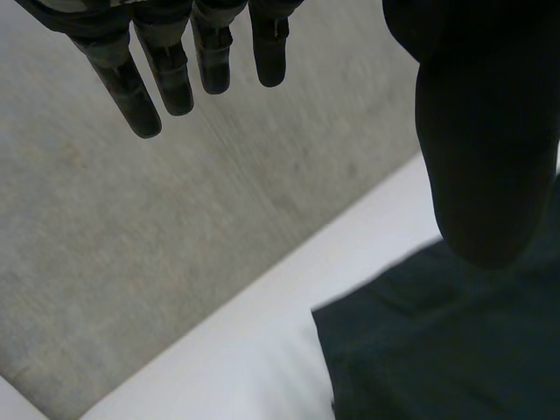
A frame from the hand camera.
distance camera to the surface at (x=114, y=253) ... 64.6 centimetres
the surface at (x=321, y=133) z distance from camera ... 76.0 centimetres
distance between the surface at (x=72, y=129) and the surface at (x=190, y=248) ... 30.0 centimetres
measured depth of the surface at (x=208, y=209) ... 69.4 centimetres
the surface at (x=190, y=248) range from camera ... 69.0 centimetres
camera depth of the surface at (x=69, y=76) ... 59.4 centimetres
